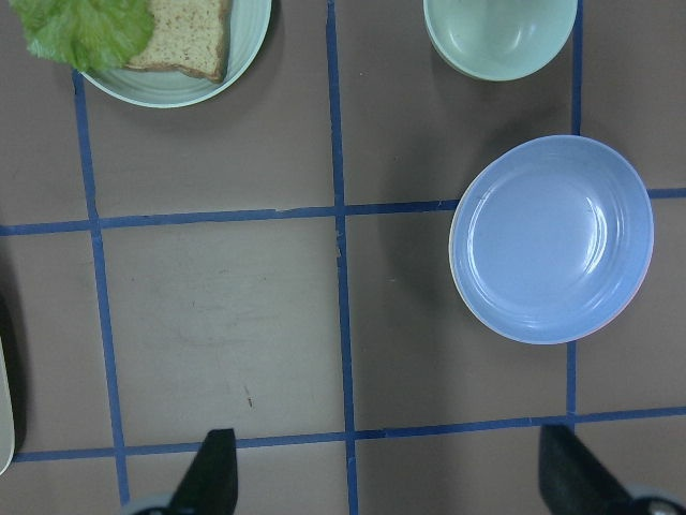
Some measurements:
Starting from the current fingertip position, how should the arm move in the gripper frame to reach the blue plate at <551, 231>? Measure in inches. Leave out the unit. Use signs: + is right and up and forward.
7.7, 1.8, 14.2
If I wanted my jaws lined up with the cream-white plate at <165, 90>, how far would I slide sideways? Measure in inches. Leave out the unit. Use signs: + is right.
-7.3
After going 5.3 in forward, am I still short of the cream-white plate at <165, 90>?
yes
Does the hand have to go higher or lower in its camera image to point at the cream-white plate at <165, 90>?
up
